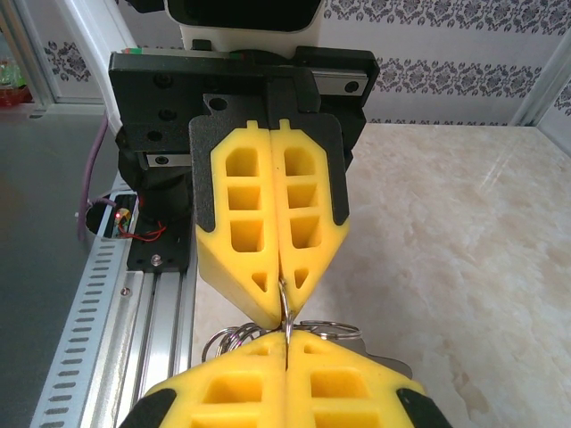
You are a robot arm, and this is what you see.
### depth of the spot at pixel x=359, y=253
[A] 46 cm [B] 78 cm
A

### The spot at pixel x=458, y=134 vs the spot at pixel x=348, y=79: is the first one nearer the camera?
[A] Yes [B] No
B

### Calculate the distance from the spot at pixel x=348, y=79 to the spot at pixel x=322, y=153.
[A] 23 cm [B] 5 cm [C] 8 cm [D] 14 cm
B

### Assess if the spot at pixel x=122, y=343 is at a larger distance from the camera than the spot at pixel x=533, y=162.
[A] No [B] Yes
A

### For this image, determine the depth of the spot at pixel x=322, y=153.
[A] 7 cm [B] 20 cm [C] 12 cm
C

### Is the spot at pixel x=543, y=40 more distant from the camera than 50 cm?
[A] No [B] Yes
B

